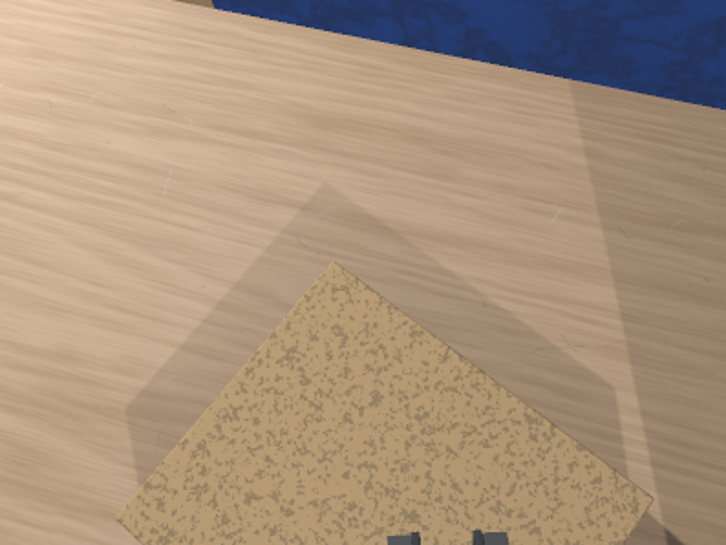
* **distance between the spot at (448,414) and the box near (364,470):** 1.5 inches
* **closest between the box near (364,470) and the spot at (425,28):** the box near (364,470)
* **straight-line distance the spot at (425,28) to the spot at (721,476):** 24.8 inches
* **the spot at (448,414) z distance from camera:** 9.3 inches
